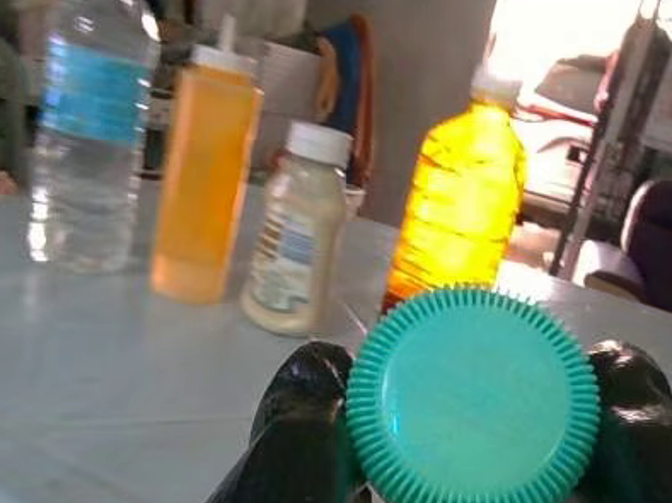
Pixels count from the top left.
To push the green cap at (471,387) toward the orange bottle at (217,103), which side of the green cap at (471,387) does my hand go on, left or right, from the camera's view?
right
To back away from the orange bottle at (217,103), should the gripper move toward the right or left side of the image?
right
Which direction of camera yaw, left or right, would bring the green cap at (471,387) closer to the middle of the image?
right
